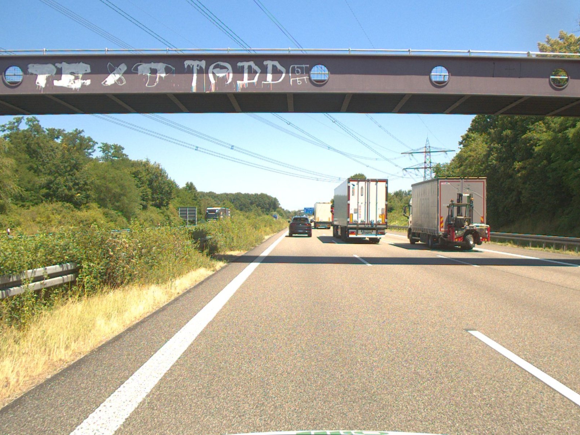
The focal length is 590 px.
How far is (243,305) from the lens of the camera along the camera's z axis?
34.4 ft

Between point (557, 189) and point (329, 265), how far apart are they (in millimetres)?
27619

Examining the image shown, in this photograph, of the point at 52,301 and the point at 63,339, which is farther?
the point at 52,301

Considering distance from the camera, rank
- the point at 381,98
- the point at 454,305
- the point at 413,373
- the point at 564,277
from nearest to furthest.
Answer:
the point at 413,373, the point at 454,305, the point at 564,277, the point at 381,98

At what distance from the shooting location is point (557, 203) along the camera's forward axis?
137 ft

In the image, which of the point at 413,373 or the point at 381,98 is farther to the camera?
the point at 381,98

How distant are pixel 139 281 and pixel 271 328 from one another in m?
5.74

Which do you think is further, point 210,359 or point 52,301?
point 52,301

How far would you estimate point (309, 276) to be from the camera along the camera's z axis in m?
15.8

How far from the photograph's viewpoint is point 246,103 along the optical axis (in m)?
21.0

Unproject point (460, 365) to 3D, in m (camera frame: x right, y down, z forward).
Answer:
(1.79, 1.49, 6.10)

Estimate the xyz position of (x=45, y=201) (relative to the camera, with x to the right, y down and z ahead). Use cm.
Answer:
(-3137, -193, 7655)

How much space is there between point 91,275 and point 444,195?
22.0 meters

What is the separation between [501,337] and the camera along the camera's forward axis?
767 centimetres

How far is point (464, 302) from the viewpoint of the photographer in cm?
1101

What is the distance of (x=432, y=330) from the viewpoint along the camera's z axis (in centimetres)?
813

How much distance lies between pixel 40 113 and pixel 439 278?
16.2 meters

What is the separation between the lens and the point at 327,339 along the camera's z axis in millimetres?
7470

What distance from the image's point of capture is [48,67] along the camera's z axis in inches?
764

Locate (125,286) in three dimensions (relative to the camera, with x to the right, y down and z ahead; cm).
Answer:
(-317, 128, 1142)

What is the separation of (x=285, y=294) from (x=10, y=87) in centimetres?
1303

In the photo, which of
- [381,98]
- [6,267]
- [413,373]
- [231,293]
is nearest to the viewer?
[413,373]

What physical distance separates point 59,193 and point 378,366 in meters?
75.8
